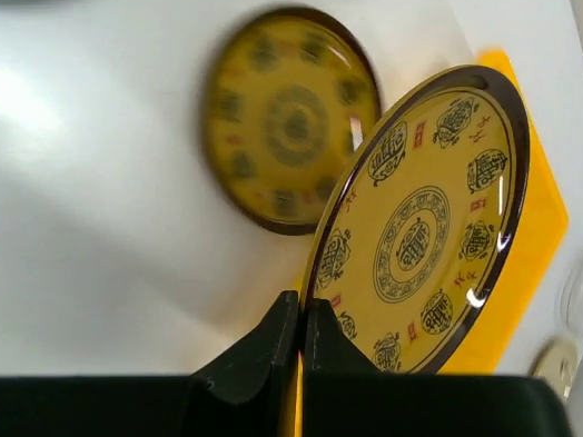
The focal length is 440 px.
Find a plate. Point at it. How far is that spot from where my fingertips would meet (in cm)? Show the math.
Where the fingertips would meet: at (304, 304), depth ≈ 14.9 cm
Plate: at (292, 100), depth ≈ 30.0 cm
Ahead = object depth − fingertip depth = 30.0 − 14.9 = 15.1 cm
Right of the fingertips ≈ -1.5 cm
Down from the fingertips ≈ -12.3 cm
Straight-line distance = √(ahead² + right² + down²) = √(15.1² + (-1.5)² + (-12.3)²) = 19.5 cm
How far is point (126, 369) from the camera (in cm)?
27.2
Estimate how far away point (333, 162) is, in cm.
32.9
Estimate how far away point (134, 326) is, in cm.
26.9
